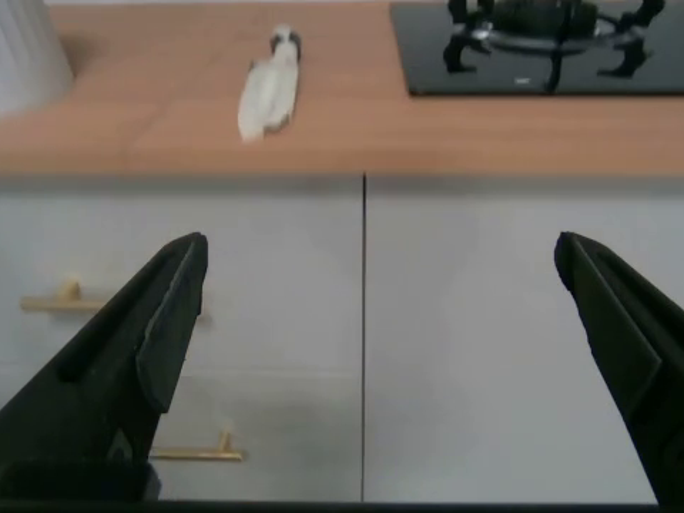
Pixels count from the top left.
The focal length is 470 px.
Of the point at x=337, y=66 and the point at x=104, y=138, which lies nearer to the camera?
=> point at x=104, y=138
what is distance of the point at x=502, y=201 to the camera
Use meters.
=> 0.313
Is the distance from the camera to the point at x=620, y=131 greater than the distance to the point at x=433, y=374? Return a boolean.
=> False
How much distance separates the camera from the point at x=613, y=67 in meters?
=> 0.382
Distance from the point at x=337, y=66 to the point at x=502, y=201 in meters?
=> 0.194
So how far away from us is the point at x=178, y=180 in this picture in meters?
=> 0.309
